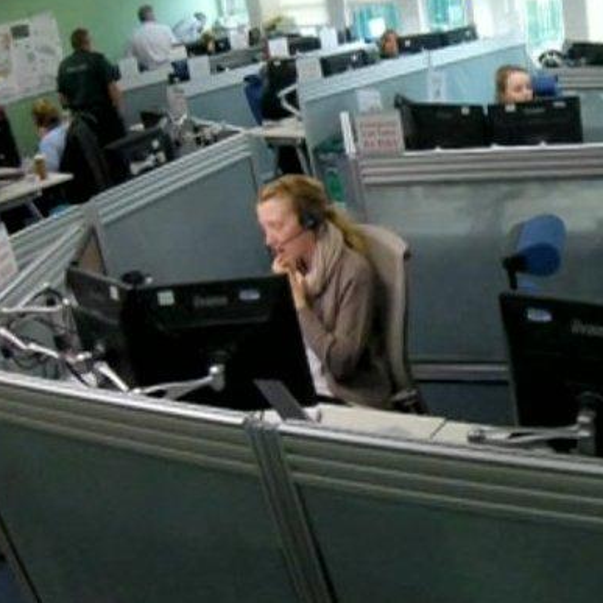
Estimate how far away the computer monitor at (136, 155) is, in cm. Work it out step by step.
Edges: (107, 170), (174, 141)
Real span ≈ 37.9 cm
Span in pixels = sqrt((174 - 107)^2 + (170 - 141)^2) = 73 px
Focal length ≈ 1110 px
Depth = focal length * real span / span in pixels = 1110 * 37.9 / 73 = 576.3 cm
